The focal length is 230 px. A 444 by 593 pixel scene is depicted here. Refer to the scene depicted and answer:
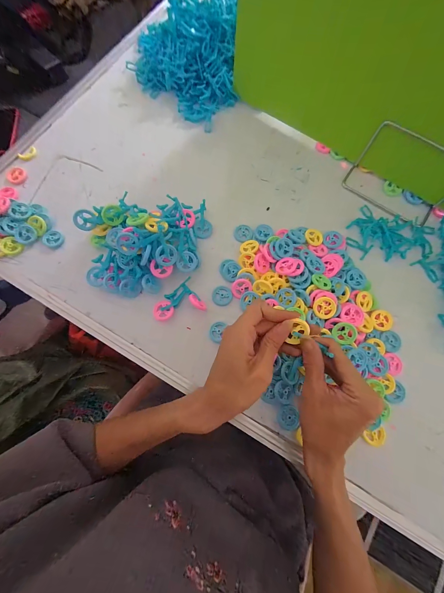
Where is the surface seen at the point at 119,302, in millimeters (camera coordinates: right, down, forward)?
(-151, 9, 345)

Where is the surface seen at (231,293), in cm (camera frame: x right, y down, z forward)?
(1.4, -0.4, 34.9)

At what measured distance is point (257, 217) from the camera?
38.5 centimetres

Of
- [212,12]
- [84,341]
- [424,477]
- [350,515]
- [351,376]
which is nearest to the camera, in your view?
[351,376]

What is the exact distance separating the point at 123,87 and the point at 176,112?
0.123m

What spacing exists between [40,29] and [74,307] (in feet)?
3.025

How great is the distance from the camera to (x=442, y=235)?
1.244 feet

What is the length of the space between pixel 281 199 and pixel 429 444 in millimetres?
409

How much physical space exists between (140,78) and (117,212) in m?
0.313

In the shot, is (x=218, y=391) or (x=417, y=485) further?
(x=417, y=485)

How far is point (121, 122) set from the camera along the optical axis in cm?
42.7

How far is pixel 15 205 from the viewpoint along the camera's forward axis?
0.367 metres

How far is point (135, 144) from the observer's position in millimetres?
419

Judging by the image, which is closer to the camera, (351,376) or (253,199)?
(351,376)

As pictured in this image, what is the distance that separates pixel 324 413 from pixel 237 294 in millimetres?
185

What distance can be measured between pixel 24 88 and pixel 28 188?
613mm

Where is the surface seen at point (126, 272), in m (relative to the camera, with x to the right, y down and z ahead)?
(-0.134, -0.034, 0.331)

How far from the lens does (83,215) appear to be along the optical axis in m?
0.337

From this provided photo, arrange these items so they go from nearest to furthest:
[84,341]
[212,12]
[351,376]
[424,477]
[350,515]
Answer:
[351,376] < [350,515] < [424,477] < [212,12] < [84,341]

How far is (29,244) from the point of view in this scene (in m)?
0.366

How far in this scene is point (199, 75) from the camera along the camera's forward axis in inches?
16.88

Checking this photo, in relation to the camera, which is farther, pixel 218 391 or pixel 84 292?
pixel 84 292

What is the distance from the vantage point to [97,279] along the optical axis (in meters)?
0.334
